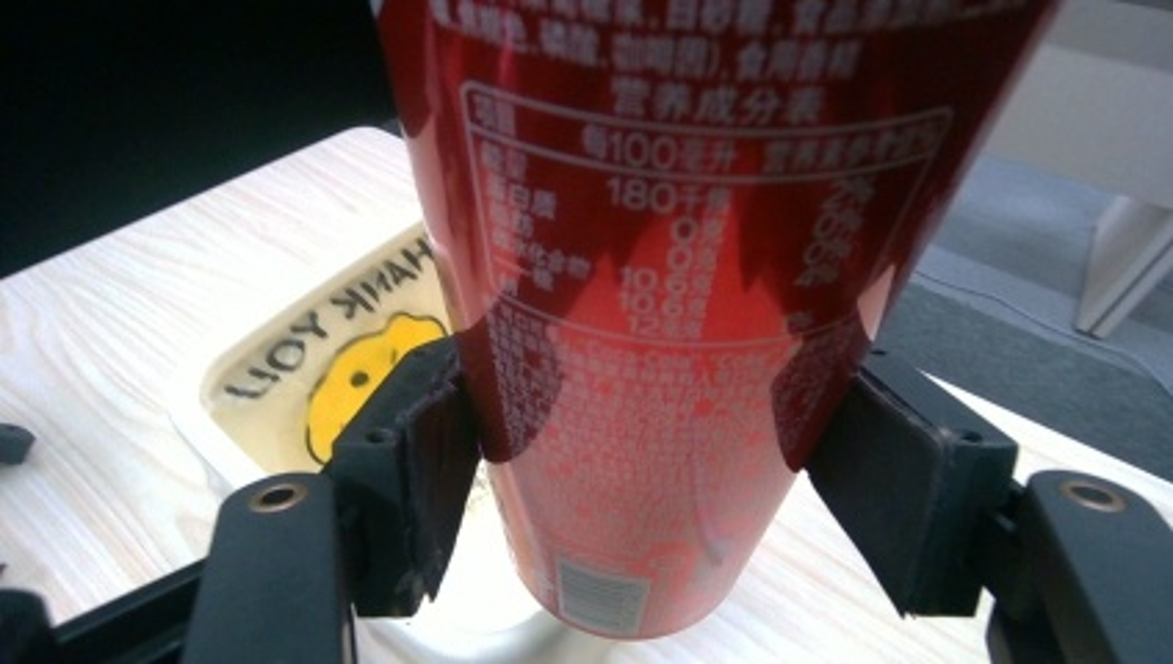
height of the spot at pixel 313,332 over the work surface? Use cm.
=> approx. 13 centimetres
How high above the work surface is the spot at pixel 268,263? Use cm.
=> approx. 0 centimetres
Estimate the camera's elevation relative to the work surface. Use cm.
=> approx. 30 centimetres
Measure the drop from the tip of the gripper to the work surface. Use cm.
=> approx. 22 centimetres
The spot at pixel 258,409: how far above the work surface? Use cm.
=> approx. 12 centimetres
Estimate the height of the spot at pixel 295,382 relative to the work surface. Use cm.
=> approx. 12 centimetres
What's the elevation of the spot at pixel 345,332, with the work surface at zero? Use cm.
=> approx. 12 centimetres
